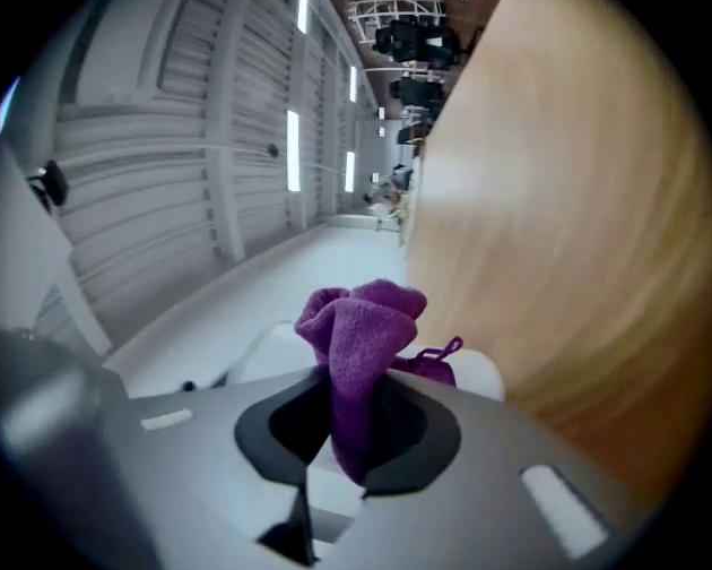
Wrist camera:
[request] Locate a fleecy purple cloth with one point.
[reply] 366,321
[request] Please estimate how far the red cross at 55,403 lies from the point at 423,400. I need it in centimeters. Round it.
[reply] No red cross in view, so I can't say.
